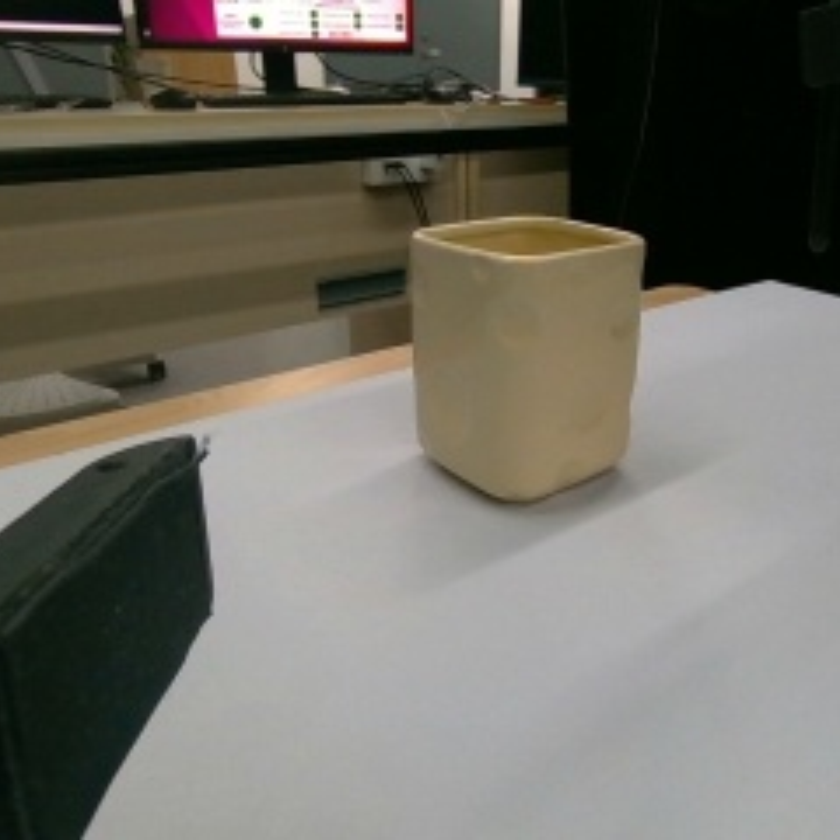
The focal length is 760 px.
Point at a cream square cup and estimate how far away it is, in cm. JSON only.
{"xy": [523, 281], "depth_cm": 28.4}
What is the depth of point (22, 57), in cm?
171.5
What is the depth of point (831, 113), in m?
0.255
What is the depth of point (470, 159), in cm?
162.3
